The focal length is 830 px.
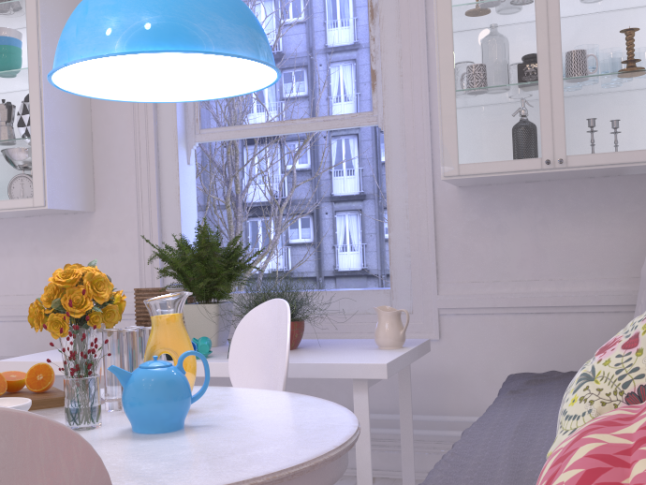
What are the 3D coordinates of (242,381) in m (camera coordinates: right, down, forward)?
(-0.25, 0.43, 2.56)

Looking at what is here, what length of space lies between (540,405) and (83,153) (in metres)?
2.54

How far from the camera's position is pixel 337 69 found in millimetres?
3882

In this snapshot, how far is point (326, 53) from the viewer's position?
3.90 metres

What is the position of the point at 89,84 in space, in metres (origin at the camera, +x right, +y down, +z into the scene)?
(-0.62, -0.42, 2.17)

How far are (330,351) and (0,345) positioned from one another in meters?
2.16

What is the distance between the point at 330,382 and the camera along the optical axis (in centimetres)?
373

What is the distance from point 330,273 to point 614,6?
4.48 meters

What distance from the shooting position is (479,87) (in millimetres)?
3146

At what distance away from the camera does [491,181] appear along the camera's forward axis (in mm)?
3363

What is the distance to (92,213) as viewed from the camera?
411cm

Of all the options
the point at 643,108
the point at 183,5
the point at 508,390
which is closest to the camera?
the point at 183,5

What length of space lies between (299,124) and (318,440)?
2591mm

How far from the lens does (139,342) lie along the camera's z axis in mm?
1857

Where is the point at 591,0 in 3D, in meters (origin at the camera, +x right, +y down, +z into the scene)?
(0.95, -0.86, 3.03)

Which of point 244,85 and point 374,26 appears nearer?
point 244,85

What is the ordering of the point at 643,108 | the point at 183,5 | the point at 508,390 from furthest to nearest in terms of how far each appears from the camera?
the point at 643,108, the point at 508,390, the point at 183,5

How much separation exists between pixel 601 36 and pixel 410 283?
1269 mm

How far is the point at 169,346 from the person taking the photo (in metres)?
1.81

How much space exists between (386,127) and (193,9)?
1.96 meters

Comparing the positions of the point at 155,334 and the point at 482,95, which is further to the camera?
the point at 482,95

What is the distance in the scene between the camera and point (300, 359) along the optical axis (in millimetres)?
2801

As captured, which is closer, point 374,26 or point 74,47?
point 74,47
